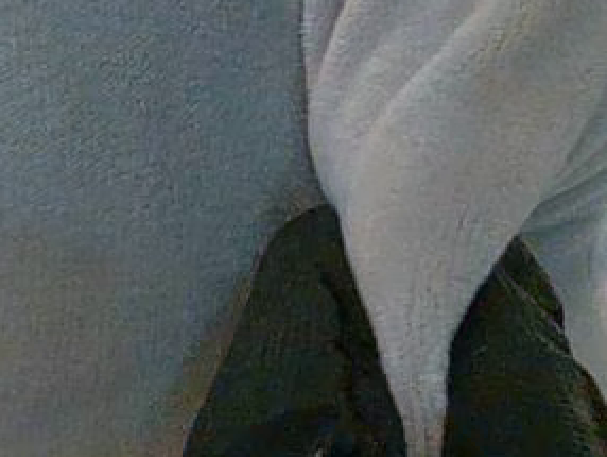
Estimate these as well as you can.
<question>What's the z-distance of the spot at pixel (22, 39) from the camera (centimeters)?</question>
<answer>Close to 8.0 cm.</answer>
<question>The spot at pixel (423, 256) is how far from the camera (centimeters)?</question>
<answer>Approximately 7.2 cm.</answer>
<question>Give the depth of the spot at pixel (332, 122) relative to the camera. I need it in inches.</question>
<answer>Close to 3.3 in.</answer>
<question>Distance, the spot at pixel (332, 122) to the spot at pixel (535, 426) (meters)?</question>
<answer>My estimate is 0.036 m.</answer>
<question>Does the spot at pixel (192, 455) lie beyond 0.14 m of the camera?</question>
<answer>No</answer>
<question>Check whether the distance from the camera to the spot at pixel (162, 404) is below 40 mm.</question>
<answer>No</answer>
